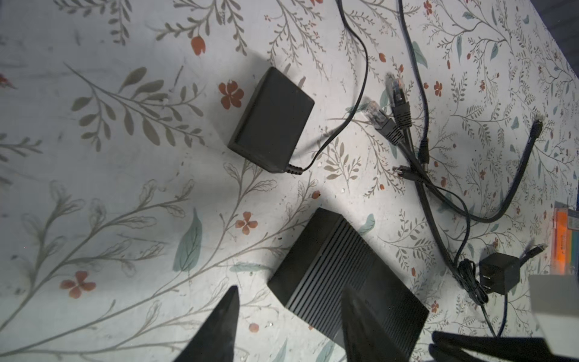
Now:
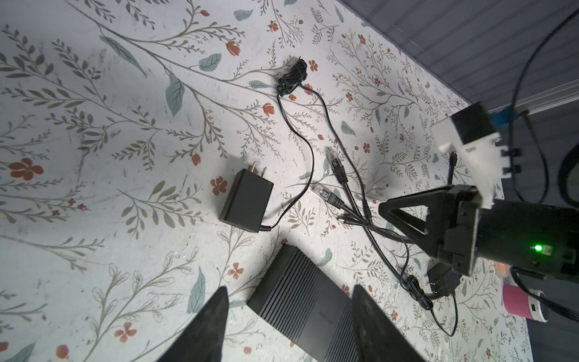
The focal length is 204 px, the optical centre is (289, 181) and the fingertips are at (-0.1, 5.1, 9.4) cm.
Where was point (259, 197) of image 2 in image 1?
[290, 120]
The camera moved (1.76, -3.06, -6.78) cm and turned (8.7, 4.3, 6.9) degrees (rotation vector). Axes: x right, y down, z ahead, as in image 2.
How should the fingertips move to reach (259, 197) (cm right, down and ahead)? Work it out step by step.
Same point in image 1: (290, 120)
Lens distortion: small
Corrected for the turn = (290, 120) rotated by (-8.7, -4.3, -6.9) degrees = (270, 154)
Parallax in y = 154 - 197 = -43 px
Pixels from centre = 154 - 181 = -27 px
Depth = (focal length · move down - pixels from centre · move ahead) / parallax = (204 · (-3.06) - (-27) · (-6.78)) / (-43) = (-624.24 - 183.06) / (-43) = -807.3 / (-43) = 18.8 cm
Right of the camera = (x - centre x) · depth / focal length = (259 - 289) · 18.8 / 204 = -2.8 cm
Down from the camera = (y - centre y) · depth / focal length = (197 - 181) · 18.8 / 204 = 1.5 cm
Offset = (right, down, depth) - fingertips = (-2.8, 1.5, 18.8) - (-0.1, 5.1, 9.4) = (-2.7, -3.6, 9.4) cm
Between the fingers? no
